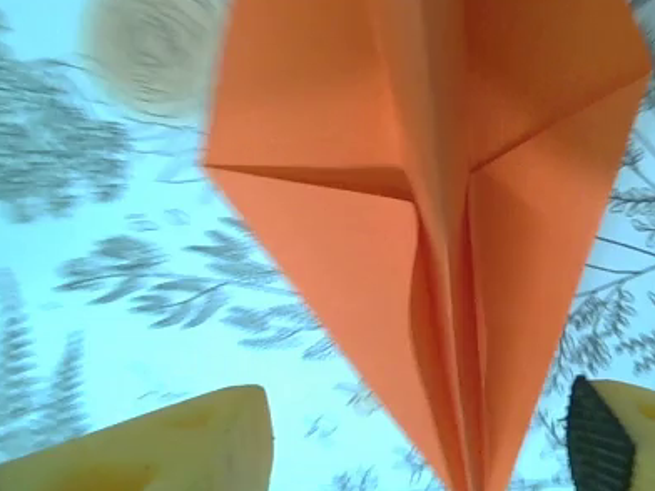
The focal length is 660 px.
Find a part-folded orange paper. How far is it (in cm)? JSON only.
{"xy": [368, 70], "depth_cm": 15.6}
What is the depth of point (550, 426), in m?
0.175
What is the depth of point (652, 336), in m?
0.168
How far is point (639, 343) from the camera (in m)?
0.169
